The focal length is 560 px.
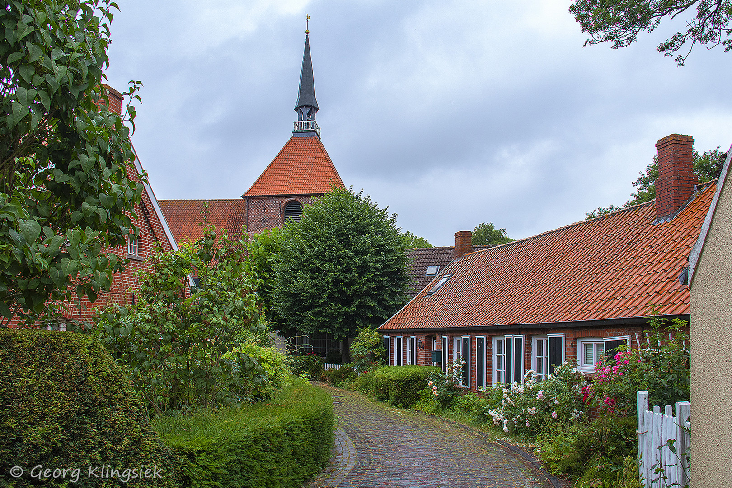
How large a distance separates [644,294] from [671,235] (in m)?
2.38

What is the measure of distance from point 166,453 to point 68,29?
379 cm

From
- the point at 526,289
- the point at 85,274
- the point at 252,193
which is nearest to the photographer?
the point at 85,274

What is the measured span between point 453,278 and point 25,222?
2100 cm

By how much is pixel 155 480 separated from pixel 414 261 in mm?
27310

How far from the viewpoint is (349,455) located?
35.3 ft

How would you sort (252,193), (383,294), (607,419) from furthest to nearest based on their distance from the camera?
1. (252,193)
2. (383,294)
3. (607,419)

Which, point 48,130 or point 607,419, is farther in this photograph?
point 607,419

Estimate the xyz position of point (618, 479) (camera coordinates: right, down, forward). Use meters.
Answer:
(3.44, 3.21, 7.57)

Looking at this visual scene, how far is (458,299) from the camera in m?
20.3

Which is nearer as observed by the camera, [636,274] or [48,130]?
[48,130]

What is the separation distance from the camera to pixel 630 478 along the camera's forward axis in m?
7.30

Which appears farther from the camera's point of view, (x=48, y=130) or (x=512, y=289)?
(x=512, y=289)

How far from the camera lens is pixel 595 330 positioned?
11.4 m

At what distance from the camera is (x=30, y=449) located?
3.83 metres

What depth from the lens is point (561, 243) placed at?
17438 mm

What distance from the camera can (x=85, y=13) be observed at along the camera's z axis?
4.94 meters

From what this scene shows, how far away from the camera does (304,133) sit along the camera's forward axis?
42.3 metres

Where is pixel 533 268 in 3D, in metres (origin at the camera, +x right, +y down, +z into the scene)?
(5.27, 0.76, 17.50)

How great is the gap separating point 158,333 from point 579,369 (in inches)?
343

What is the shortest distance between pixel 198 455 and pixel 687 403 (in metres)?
5.32

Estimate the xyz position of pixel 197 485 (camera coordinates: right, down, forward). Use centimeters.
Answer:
(-160, 229, 528)

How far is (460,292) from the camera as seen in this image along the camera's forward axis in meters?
21.0
